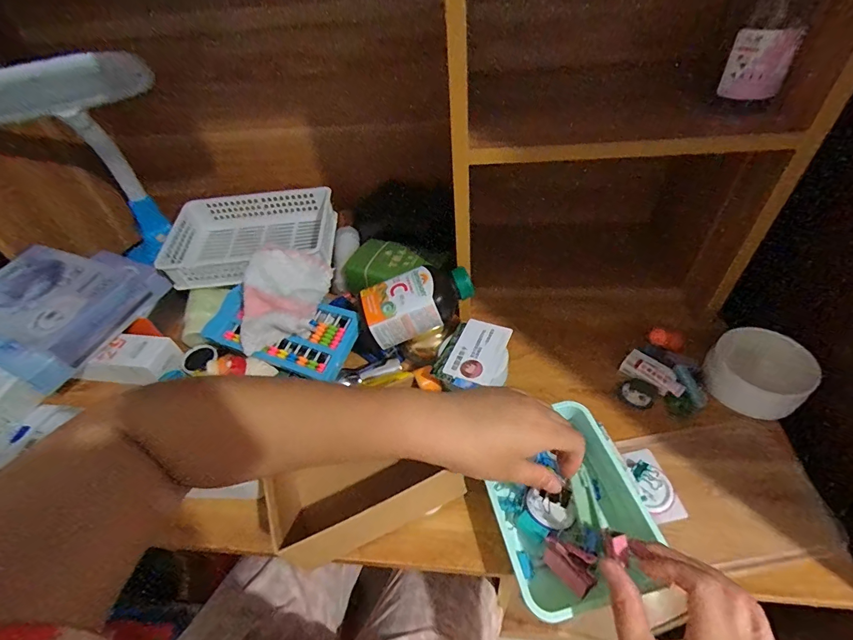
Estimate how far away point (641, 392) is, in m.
0.474
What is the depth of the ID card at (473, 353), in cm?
46.6
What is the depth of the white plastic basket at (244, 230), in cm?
62.2
